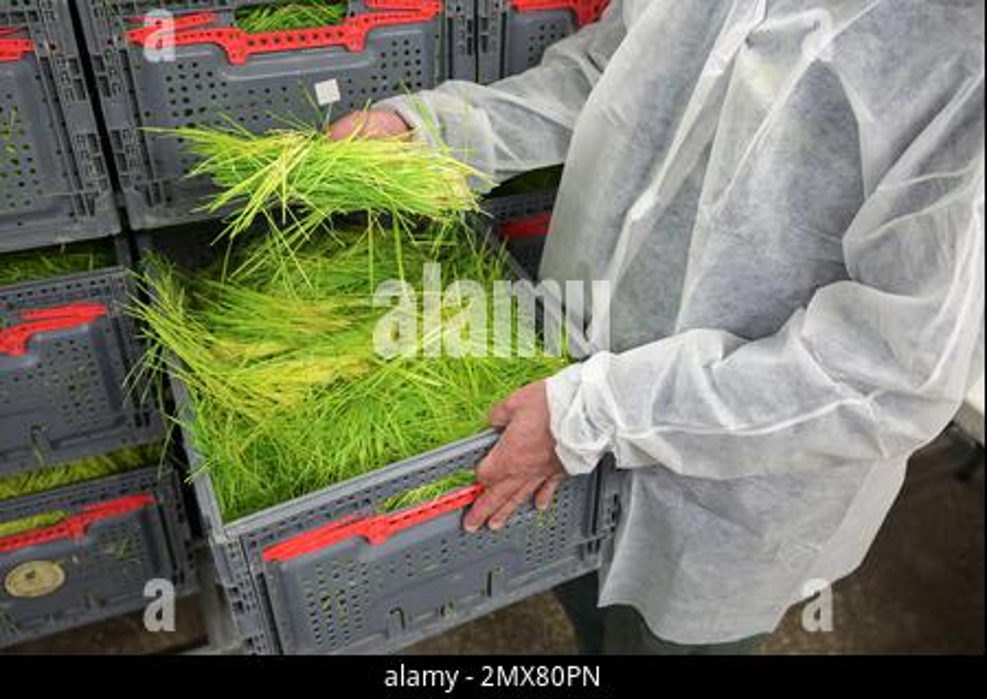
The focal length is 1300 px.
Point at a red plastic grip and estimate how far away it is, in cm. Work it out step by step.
Location: (369, 526)
Opposite edges: (264, 555), (479, 496)
Span in pixels = sqrt((479 - 264)**2 + (555 - 496)**2) = 223 px
Physical span ~ 21.6 cm
Depth = focal length * physical span / span in pixels = 1300 * 21.6 / 223 = 125.9 cm
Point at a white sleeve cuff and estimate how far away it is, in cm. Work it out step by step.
Location: (575, 424)
Opposite edges: (562, 371), (588, 472)
Span in pixels = sqrt((588 - 562)**2 + (472 - 371)**2) = 104 px
Physical span ~ 10.1 cm
Depth = focal length * physical span / span in pixels = 1300 * 10.1 / 104 = 126.2 cm
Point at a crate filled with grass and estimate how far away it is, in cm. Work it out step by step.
Location: (356, 397)
Opposite edges: (295, 134), (413, 638)
Span in pixels = sqrt((413 - 295)**2 + (638 - 134)**2) = 518 px
Physical span ~ 53.3 cm
Depth = focal length * physical span / span in pixels = 1300 * 53.3 / 518 = 133.8 cm
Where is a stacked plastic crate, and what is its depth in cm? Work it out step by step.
Location: (387, 553)
Opposite edges: (207, 535), (602, 548)
Span in pixels = sqrt((602 - 207)**2 + (548 - 535)**2) = 395 px
Physical span ~ 39.5 cm
Depth = focal length * physical span / span in pixels = 1300 * 39.5 / 395 = 130.0 cm
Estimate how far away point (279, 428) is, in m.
1.318
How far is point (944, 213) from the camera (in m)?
1.074
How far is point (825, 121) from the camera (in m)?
1.163
